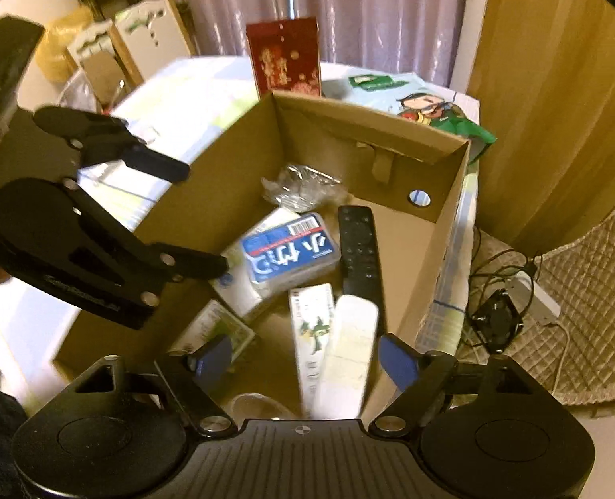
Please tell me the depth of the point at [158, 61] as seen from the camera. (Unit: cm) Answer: around 101.7 cm
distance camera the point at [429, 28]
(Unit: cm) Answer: around 96.9 cm
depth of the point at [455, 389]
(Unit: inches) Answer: around 3.1 in
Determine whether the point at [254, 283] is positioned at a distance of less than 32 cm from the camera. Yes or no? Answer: yes
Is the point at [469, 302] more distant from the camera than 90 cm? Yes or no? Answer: no
